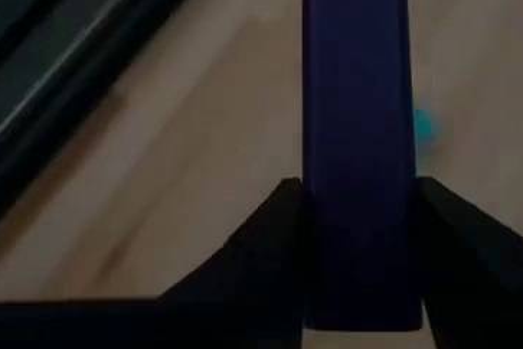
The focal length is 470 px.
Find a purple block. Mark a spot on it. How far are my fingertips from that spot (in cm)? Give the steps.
Where the fingertips would meet: pixel (362, 201), depth ~ 11.0 cm
Purple block: pixel (359, 130), depth ~ 9.7 cm
Forward = object depth - fingertip depth = 9.7 - 11.0 = -1.3 cm
Right of the fingertips ~ -0.2 cm
Down from the fingertips ~ -1.7 cm
Straight-line distance = sqrt(forward**2 + right**2 + down**2) = sqrt((-1.3)**2 + (-0.2)**2 + (-1.7)**2) = 2.1 cm
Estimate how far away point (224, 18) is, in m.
0.260
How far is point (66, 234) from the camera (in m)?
0.230
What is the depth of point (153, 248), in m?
0.221
